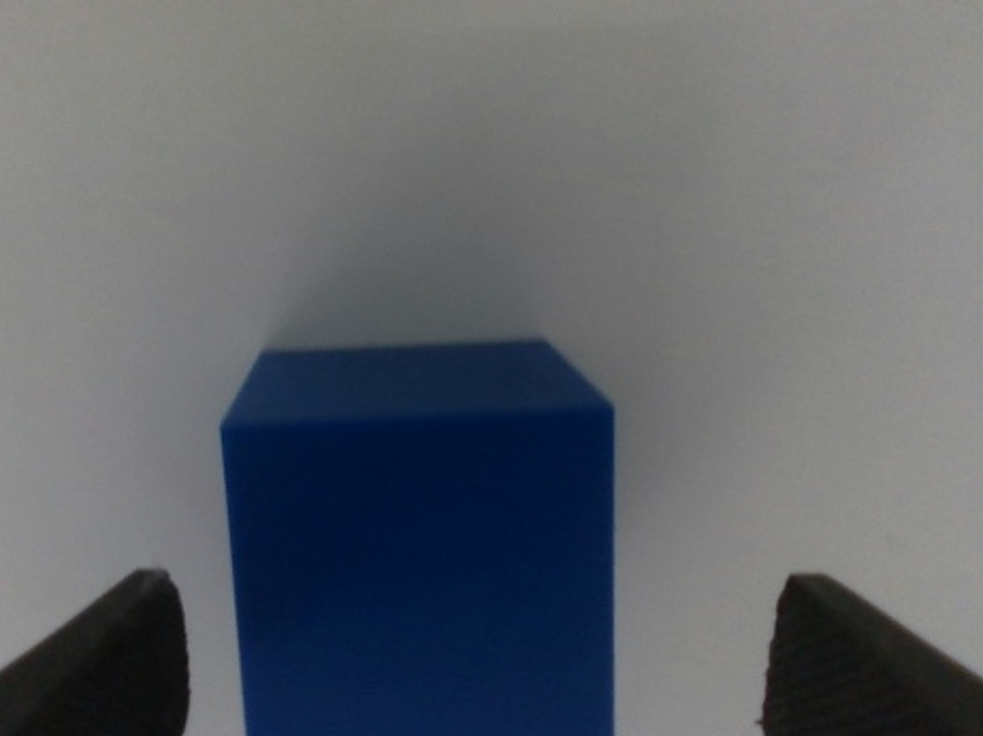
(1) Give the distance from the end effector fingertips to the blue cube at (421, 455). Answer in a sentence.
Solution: From the end effector fingertips to the blue cube it is 25 mm.
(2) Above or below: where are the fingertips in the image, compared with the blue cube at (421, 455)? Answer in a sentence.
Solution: The fingertips appear below the blue cube at (421, 455) in the image.
